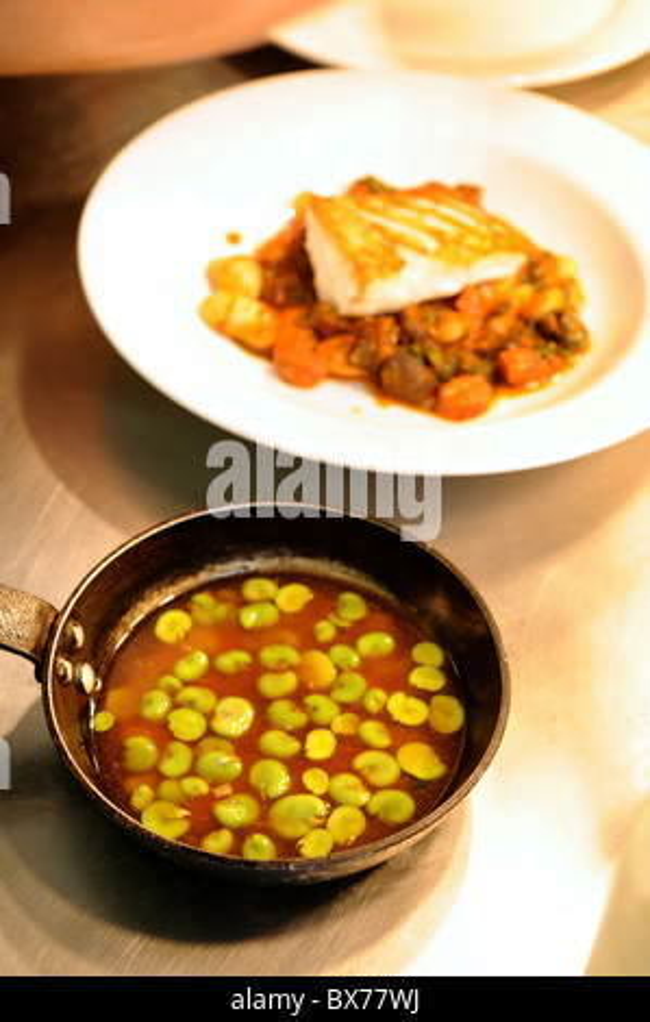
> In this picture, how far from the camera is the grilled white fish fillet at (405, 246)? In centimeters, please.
It's roughly 77.3 centimeters from the lens.
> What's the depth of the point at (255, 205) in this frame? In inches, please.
Close to 32.5 inches.
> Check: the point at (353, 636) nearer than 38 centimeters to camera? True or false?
false
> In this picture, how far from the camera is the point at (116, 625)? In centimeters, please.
I'd say 62.0 centimeters.
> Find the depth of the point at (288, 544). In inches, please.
That's 25.3 inches.
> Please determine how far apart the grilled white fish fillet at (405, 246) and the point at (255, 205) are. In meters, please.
It's about 0.089 meters.
